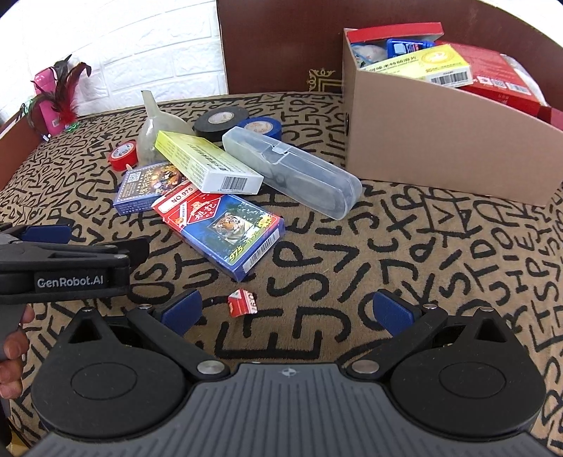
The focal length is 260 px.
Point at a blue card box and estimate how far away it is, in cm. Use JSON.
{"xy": [148, 186], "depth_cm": 25.7}
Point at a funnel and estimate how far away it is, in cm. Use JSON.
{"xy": [155, 120], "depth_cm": 27.7}
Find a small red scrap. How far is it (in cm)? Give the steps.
Location: (242, 303)
Edge pixels: (228, 305), (254, 299)
Span in the image = sqrt((254 - 228)**2 + (305 - 299)**2) = 27 px
Real span ~ 1.9 cm
Depth = focal length * real span / span in the image = 260 * 1.9 / 27 = 18.3 cm
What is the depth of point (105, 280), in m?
0.102
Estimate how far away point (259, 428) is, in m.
0.039
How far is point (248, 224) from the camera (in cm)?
21.0
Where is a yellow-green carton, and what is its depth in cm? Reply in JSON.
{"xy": [208, 165], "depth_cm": 21.5}
